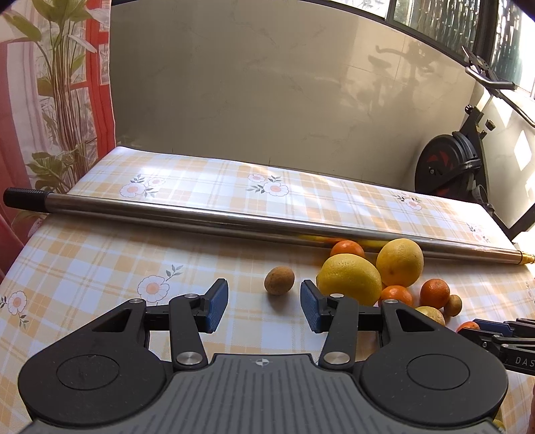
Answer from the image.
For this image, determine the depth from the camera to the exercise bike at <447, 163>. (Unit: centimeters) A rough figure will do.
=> Approx. 101 centimeters.
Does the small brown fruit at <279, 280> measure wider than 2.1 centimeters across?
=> Yes.
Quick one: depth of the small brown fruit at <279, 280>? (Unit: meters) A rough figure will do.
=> Approx. 0.22 meters.
